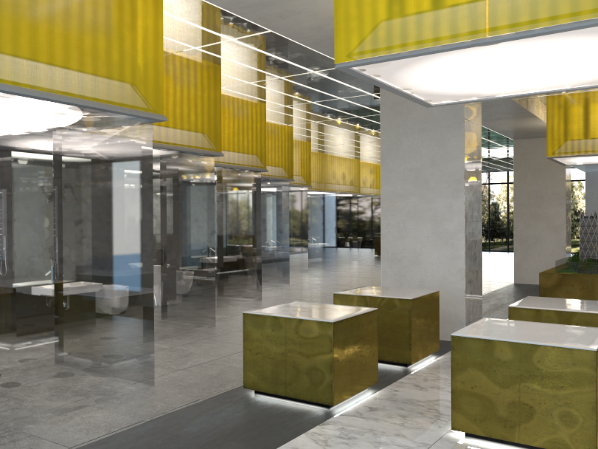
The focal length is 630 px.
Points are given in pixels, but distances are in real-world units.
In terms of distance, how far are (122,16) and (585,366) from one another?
658 cm

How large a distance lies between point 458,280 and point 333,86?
249 inches

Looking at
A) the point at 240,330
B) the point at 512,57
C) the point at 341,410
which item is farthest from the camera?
the point at 240,330

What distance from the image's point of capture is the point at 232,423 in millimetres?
7542

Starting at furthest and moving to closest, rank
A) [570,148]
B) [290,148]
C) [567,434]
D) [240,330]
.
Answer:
[290,148], [570,148], [240,330], [567,434]

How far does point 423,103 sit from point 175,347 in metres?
6.00

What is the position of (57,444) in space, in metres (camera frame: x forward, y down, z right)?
(6.33, 2.37, -2.53)

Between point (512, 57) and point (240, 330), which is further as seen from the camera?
point (240, 330)

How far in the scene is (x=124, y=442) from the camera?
21.6 ft

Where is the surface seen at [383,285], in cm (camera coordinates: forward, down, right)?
(1433, 129, 169)

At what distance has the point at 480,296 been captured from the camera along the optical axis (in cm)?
1472

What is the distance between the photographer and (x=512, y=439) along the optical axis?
738 centimetres

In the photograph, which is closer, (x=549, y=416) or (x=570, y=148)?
(x=549, y=416)

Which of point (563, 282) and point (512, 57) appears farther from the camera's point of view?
point (563, 282)

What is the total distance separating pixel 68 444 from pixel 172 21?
24.4 feet

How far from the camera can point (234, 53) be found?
13.3 m

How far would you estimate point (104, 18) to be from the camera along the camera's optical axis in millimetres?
7861

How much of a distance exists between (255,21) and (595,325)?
6236 millimetres

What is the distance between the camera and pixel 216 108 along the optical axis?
1413cm

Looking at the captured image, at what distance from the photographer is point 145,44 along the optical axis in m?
8.62

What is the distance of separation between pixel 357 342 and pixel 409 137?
249 inches

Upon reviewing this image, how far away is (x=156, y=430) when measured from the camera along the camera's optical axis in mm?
7054

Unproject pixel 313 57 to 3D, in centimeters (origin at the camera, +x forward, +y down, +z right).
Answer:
(1421, -359, 29)
